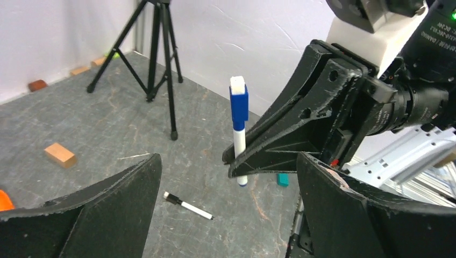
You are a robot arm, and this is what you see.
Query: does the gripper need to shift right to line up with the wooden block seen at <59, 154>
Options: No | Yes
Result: No
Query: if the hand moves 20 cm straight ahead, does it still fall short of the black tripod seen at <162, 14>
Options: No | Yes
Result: Yes
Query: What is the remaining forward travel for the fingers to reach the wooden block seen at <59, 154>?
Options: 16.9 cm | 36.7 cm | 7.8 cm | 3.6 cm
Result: 16.9 cm
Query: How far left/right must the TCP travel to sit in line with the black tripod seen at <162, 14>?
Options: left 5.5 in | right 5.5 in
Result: left 5.5 in
